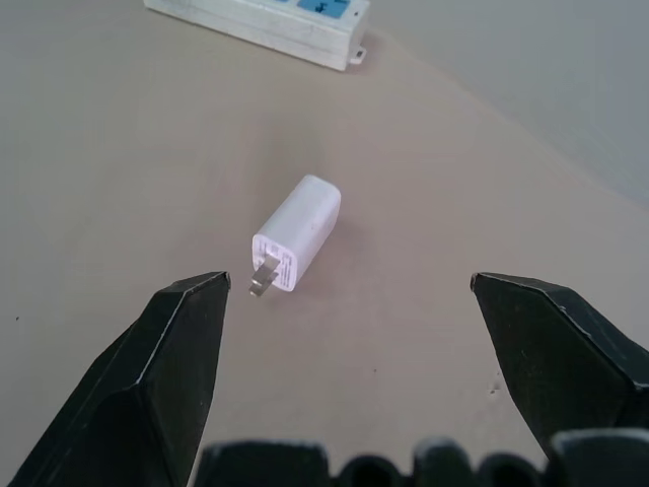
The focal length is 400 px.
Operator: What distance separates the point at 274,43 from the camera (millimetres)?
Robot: 315 mm
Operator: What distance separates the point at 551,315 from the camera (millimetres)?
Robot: 71 mm
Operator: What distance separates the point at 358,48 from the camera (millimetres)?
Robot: 338 mm
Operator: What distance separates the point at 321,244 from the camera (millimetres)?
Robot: 213 mm
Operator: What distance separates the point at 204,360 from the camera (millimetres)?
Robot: 82 mm
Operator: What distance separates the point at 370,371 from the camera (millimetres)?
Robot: 186 mm
